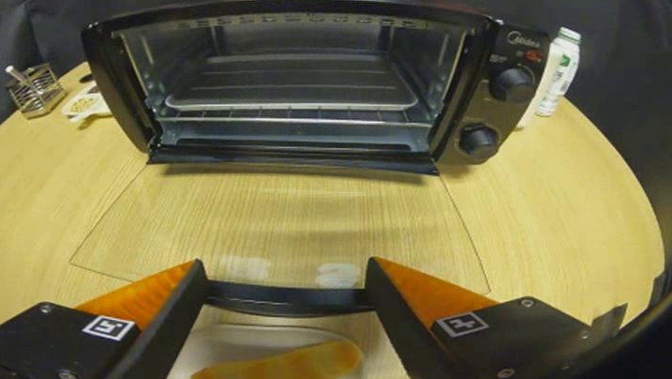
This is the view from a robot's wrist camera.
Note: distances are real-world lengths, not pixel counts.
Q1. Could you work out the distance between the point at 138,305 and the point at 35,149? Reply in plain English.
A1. Somewhere around 18.4 inches.

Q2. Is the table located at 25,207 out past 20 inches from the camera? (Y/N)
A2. N

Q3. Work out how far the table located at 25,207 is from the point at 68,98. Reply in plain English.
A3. 13.3 inches or so.

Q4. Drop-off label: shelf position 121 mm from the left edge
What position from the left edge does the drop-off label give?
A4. 121 mm

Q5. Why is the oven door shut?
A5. It isn't shut; the door is open.

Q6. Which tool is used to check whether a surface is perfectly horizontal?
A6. A spirit level

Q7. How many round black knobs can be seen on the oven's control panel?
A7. There are two round black knobs.

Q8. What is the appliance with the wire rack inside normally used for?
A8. It is normally used for baking, toasting or heating food.

